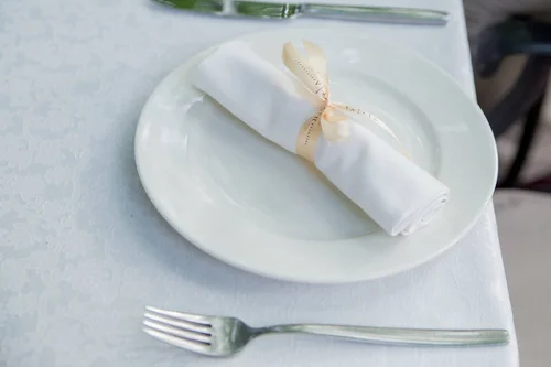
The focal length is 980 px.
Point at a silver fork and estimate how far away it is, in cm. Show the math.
Pixel: (241, 333)
Endpoints: (146, 330), (506, 339)
Apparent span = sqrt((506 - 146)^2 + (339 - 330)^2) = 360 px
Real span ≈ 20.7 cm
Distance = focal length * real span / apparent span = 980 * 20.7 / 360 = 56.4 cm
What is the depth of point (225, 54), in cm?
66.2
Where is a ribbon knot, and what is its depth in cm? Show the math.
Pixel: (325, 107)
Endpoints: (291, 43), (337, 141)
Apparent span = sqrt((337 - 291)^2 + (141 - 43)^2) = 108 px
Real span ≈ 7.0 cm
Distance = focal length * real span / apparent span = 980 * 7.0 / 108 = 63.5 cm
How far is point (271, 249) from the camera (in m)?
0.583
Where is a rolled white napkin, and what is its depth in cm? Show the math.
Pixel: (334, 160)
Endpoints: (206, 58), (433, 217)
Apparent span = sqrt((433 - 206)^2 + (217 - 58)^2) = 277 px
Real span ≈ 17.5 cm
Distance = focal length * real span / apparent span = 980 * 17.5 / 277 = 61.9 cm
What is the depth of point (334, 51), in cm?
70.4
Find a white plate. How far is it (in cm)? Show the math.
Pixel: (288, 192)
Endpoints: (142, 182), (493, 152)
Apparent span = sqrt((493 - 142)^2 + (182 - 152)^2) = 352 px
Real span ≈ 22.4 cm
Distance = focal length * real span / apparent span = 980 * 22.4 / 352 = 62.4 cm
